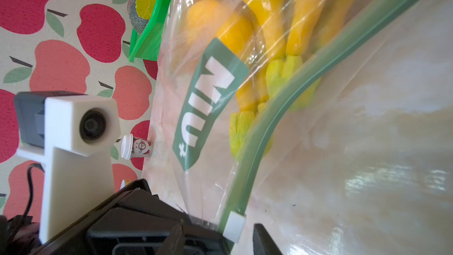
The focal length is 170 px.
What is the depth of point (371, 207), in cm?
11.4
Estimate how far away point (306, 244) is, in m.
0.141
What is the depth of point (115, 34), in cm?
61.2
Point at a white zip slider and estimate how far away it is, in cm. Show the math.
Pixel: (234, 227)
Endpoints: (229, 240), (239, 213)
Size in pixels = sqrt((239 - 229)**2 + (240 - 213)**2) = 29 px
Actual size ~ 1.5 cm
Distance = focal length * actual size / size in pixels = 170 * 1.5 / 29 = 8.8 cm
